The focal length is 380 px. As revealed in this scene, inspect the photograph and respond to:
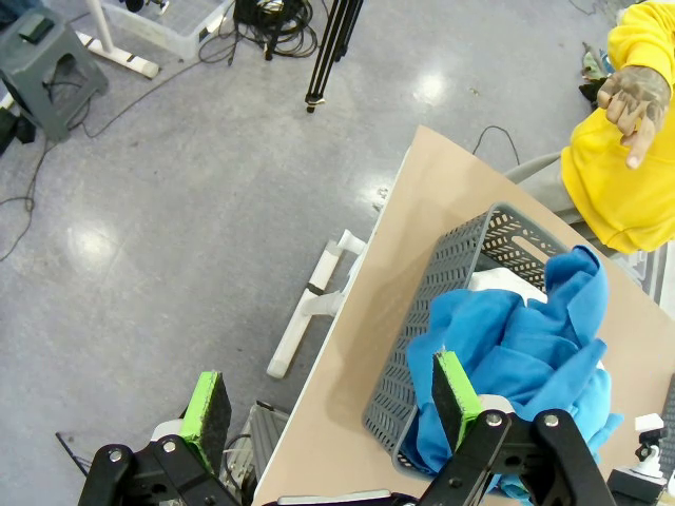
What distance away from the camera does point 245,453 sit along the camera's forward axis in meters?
1.12

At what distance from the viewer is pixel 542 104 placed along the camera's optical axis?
1.80m

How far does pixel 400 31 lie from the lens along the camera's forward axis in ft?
5.32

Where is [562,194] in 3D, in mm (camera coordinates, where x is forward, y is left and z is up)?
(790, -536, 145)

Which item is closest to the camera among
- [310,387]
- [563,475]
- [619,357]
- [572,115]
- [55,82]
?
[563,475]

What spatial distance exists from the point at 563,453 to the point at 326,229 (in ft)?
4.33

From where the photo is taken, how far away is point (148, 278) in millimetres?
1203

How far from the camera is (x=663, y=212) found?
0.57 meters

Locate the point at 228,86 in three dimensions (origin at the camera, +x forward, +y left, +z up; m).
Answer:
(1.371, 0.432, 0.669)

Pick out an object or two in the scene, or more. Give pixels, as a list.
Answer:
- white garment (501,283)

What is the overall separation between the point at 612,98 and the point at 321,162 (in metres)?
1.14

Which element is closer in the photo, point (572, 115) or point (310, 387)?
point (310, 387)

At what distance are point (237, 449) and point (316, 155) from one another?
1096mm

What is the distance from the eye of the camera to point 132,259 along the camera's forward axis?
3.931ft

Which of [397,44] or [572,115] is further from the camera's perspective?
[572,115]

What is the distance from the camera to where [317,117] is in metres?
1.44

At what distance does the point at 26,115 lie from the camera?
1.07 meters

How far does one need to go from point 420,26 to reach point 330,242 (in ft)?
4.08
